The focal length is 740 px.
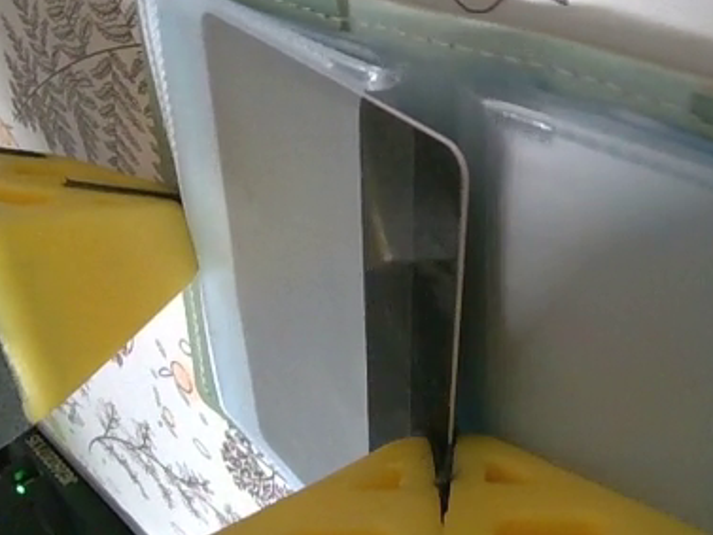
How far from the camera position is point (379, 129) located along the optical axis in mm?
90

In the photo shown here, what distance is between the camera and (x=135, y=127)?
0.517 feet

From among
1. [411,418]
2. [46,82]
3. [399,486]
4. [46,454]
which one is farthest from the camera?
[46,454]

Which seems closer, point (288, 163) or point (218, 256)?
point (288, 163)

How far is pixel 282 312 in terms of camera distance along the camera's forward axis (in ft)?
0.43

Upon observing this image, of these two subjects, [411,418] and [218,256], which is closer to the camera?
[411,418]

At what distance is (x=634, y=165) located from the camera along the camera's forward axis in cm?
6.7

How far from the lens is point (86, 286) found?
0.13 m

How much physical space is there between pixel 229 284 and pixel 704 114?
9.9 centimetres

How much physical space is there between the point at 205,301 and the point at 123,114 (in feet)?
0.14

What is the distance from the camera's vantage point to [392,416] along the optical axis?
0.11m

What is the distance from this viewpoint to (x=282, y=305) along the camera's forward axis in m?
0.13

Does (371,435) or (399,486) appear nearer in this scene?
(399,486)

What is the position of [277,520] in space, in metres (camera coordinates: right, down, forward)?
(-0.007, 0.024, 0.074)

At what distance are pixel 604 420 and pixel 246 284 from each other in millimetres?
73

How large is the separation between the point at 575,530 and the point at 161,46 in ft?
0.33

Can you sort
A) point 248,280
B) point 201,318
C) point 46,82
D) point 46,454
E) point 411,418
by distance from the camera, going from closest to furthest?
point 411,418 → point 248,280 → point 201,318 → point 46,82 → point 46,454

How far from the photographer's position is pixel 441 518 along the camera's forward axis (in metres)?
0.07

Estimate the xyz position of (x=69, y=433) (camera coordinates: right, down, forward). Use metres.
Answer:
(-0.117, 0.067, 0.323)

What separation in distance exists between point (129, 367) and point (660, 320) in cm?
18.3

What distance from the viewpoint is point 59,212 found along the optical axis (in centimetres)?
12.3

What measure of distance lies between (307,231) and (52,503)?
27.8 centimetres

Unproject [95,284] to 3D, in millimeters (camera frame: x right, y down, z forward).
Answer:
(-43, 3, 128)
